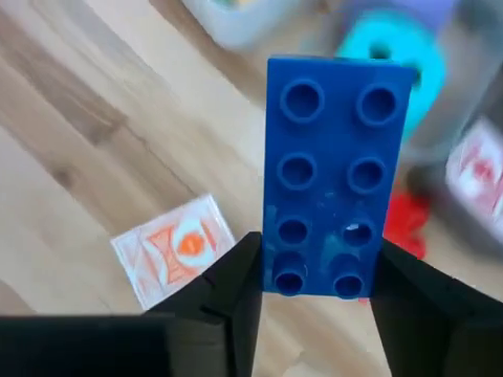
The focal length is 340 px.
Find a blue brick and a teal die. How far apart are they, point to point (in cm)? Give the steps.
Blue brick: pixel (337, 98), depth ~ 8.0 cm
Teal die: pixel (386, 37), depth ~ 25.6 cm
Gap across the image ~ 11.5 cm
Depth gap = 25.6 - 8.0 = 17.6 cm
Distance = sqrt(gap across the image**2 + depth gap**2) = sqrt(11.5**2 + 17.6**2) = 21.0 cm
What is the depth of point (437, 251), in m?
0.332
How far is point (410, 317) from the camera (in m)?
0.074
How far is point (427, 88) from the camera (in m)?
0.255
